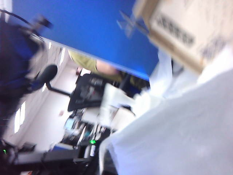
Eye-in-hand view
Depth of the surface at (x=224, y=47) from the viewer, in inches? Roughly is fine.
8 in
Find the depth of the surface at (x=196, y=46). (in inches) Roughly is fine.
9 in
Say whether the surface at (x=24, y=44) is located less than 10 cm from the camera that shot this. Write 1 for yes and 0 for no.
0
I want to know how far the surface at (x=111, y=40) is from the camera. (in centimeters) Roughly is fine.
47 cm
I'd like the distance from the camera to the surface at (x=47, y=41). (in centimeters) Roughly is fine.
49 cm
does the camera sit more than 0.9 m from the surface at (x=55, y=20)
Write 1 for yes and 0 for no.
0
